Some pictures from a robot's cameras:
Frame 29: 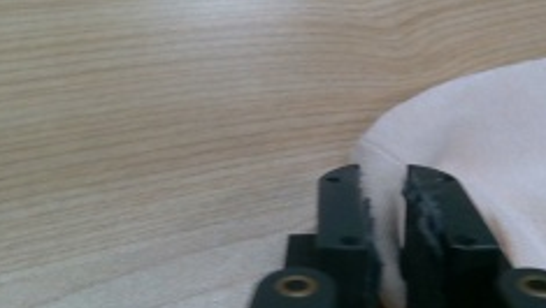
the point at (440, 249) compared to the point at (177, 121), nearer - the point at (440, 249)
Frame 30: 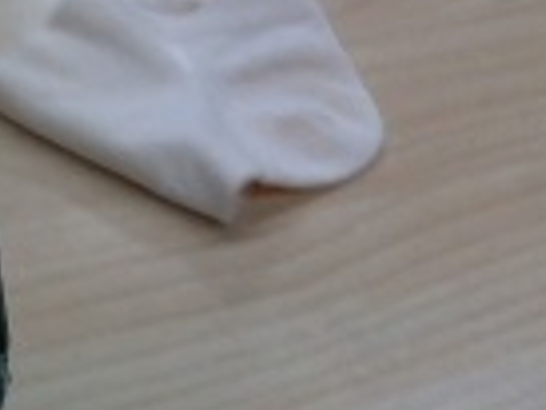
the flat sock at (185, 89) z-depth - 9 inches
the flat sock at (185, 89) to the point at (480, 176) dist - 3 inches
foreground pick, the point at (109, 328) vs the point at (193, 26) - the point at (109, 328)
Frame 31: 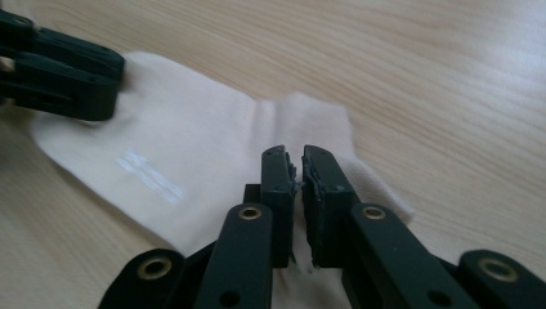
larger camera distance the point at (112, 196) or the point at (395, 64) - the point at (395, 64)
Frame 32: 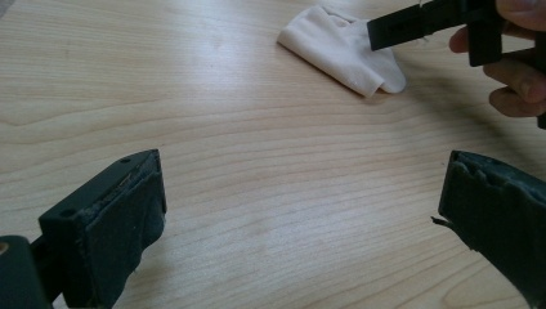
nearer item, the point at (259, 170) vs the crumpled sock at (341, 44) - the point at (259, 170)
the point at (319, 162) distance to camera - 6 inches
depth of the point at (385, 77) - 9 inches
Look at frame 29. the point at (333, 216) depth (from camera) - 3 inches
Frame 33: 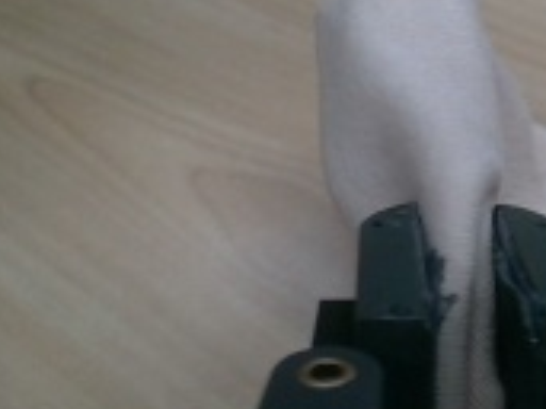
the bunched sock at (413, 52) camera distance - 4 inches
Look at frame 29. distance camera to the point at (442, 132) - 4 inches
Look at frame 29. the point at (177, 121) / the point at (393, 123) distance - 2 inches
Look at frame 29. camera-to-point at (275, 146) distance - 5 inches
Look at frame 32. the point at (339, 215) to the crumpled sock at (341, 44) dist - 6 inches
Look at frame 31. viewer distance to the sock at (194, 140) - 5 inches
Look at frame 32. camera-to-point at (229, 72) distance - 7 inches
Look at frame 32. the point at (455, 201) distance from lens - 3 inches
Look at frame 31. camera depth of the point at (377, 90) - 6 inches
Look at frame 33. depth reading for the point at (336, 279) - 6 inches
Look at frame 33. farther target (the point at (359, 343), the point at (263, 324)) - the point at (263, 324)
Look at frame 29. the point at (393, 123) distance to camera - 4 inches
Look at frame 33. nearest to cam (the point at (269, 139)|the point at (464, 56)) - the point at (464, 56)
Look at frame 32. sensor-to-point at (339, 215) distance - 6 inches
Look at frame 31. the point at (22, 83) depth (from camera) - 5 inches
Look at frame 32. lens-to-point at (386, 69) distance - 9 inches
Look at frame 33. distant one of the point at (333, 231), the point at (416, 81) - the point at (333, 231)
